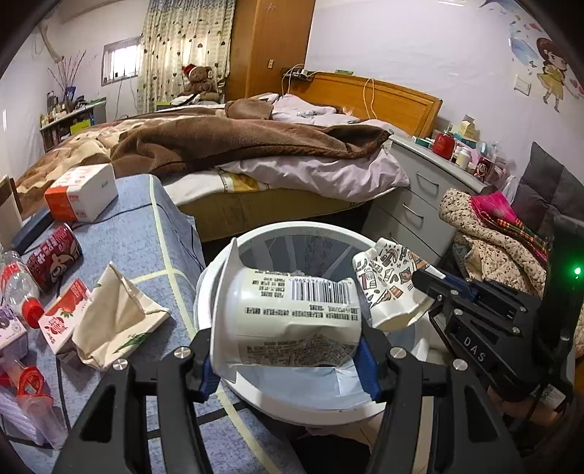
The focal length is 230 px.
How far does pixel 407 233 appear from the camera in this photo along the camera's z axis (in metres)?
0.781

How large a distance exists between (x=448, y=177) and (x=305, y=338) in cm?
75.6

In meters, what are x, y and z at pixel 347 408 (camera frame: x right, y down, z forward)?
(0.045, 0.120, 0.138)

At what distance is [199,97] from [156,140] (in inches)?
72.73

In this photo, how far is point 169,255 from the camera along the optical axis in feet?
0.777

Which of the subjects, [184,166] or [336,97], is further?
[336,97]

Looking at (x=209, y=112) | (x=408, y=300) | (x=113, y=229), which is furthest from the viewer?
(x=209, y=112)

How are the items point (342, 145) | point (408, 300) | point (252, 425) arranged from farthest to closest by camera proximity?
point (342, 145), point (408, 300), point (252, 425)

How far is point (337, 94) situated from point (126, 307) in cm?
167.4

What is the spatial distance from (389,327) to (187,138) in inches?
27.00

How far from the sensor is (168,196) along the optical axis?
0.413m

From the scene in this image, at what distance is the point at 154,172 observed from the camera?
0.540 m

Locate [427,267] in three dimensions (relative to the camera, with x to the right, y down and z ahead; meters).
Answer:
(0.124, 0.014, 0.174)

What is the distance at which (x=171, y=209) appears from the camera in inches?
15.14

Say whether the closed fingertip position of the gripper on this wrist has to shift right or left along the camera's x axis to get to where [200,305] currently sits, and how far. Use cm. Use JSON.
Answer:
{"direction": "left", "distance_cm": 7.8}

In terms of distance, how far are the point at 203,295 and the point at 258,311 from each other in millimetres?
130

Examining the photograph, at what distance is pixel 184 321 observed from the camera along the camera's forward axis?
179mm

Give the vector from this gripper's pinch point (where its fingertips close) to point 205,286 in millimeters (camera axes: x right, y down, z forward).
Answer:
(-79, -2, 71)

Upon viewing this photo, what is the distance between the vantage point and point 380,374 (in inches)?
2.69

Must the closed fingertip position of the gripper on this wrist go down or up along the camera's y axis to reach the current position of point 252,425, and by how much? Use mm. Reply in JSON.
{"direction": "down", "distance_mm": 93}

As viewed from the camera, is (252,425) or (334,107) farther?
(334,107)

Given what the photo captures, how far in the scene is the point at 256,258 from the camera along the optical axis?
282 millimetres

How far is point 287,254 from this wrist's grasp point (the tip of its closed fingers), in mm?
184

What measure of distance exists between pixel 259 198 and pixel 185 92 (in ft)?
7.202

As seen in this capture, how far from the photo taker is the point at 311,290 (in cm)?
9.2

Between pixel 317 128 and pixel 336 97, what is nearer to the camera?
pixel 317 128

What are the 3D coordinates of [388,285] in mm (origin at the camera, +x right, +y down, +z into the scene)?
(90, 31, 189)
